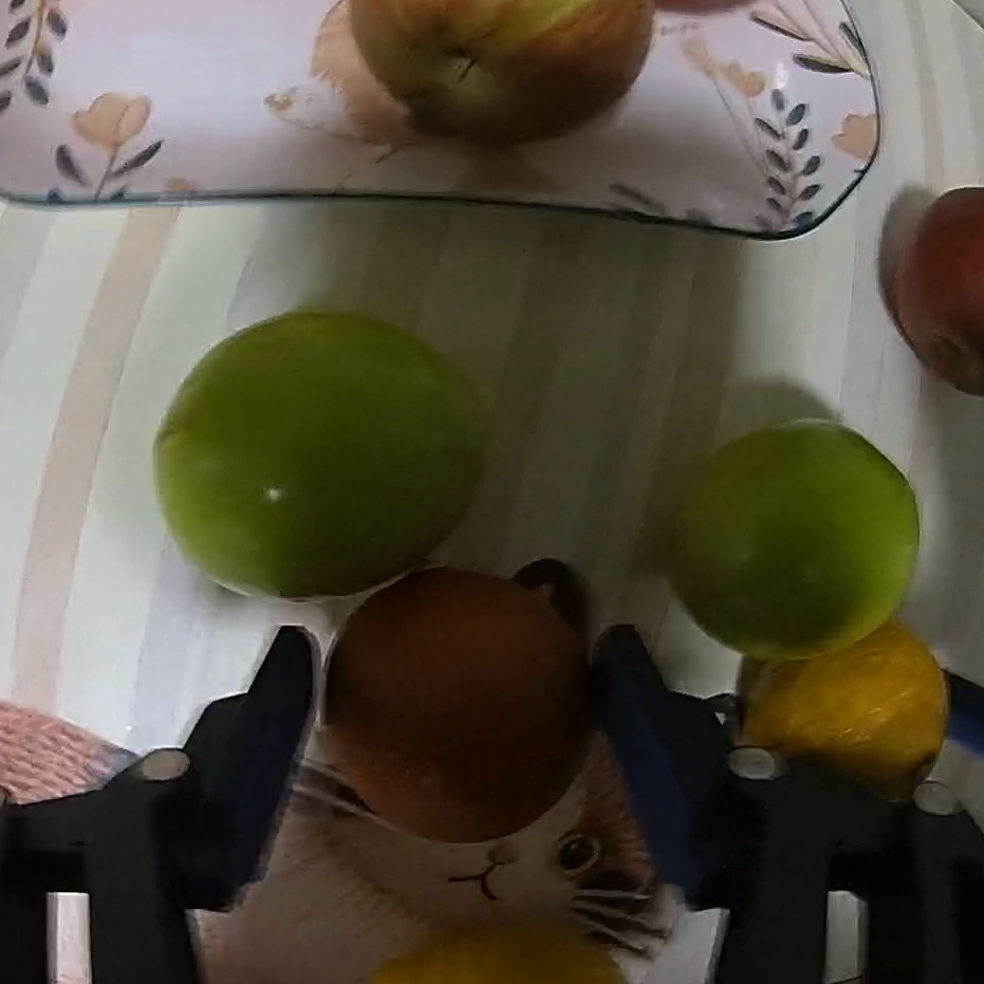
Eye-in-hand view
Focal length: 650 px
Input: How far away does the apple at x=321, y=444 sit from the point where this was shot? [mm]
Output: About 101 mm.
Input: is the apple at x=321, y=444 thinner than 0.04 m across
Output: No
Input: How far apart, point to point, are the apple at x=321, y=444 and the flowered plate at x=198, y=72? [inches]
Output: 4.4 in or so.
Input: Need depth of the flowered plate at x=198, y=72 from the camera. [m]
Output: Maybe 0.134 m.
